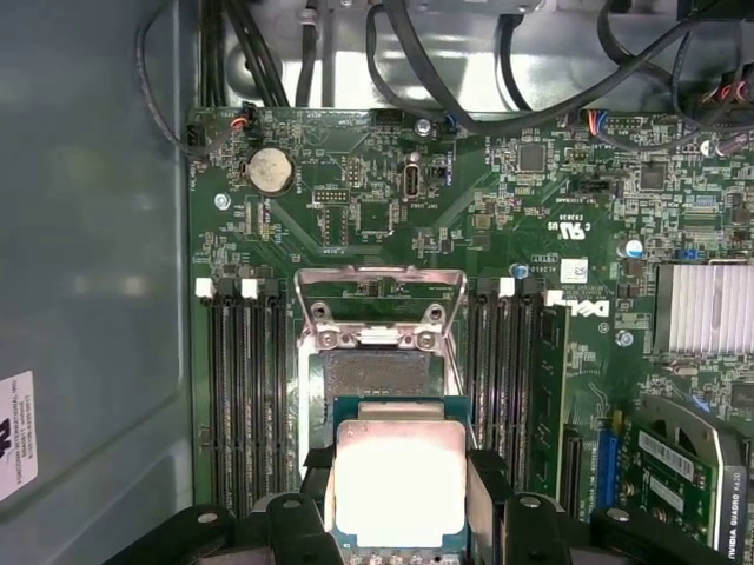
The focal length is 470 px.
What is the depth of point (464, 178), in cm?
22.2
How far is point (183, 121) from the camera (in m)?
0.215
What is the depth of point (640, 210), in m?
0.223
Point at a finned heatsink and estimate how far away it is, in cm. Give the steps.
Pixel: (705, 300)
Edge pixels: (704, 265), (704, 352)
Apparent span = 352 − 265 = 87 px
Real span ≈ 4.2 cm
Depth = focal length × real span / apparent span = 470 × 4.2 / 87 = 22.7 cm
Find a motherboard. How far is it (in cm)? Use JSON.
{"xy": [567, 259], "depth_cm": 22.5}
